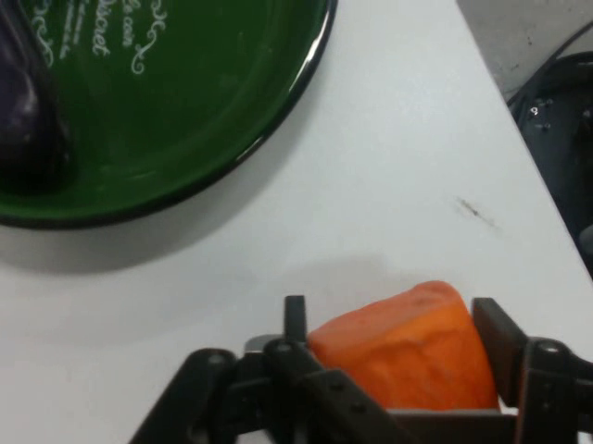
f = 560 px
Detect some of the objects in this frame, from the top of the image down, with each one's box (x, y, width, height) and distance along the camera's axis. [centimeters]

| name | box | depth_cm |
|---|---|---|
| green plate | [0, 0, 336, 228] | 25.1 |
| purple eggplant | [0, 0, 69, 189] | 22.0 |

